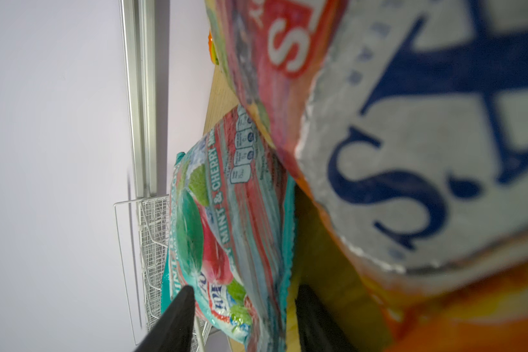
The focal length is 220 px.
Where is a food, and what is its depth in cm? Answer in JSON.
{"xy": [232, 184], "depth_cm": 10.3}
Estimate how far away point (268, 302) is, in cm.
8.3
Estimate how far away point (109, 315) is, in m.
0.54
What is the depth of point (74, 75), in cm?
23.2
